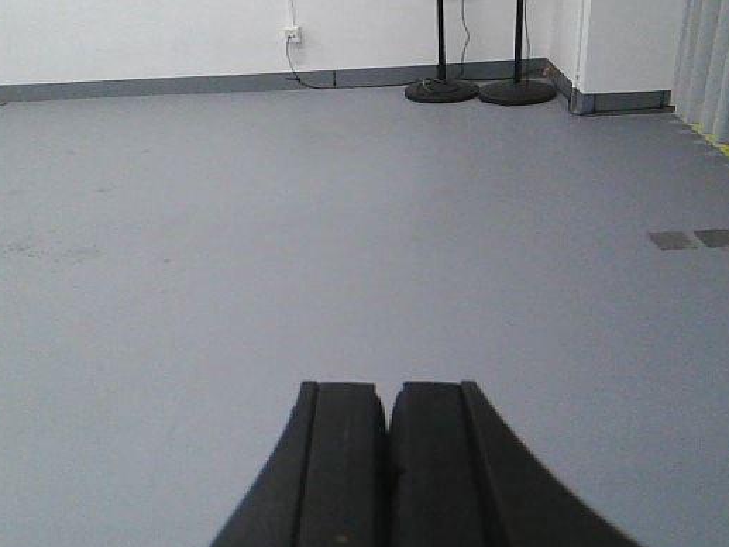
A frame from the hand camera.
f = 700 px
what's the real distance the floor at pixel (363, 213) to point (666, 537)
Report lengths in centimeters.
143.2 centimeters

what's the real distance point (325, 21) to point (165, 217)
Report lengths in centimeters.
171.6 centimeters

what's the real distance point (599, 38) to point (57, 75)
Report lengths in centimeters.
284.1 centimeters

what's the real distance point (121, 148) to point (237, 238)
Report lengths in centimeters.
116.9 centimeters

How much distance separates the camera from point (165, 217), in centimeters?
243.6 centimeters

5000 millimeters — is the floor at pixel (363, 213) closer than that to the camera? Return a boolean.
true

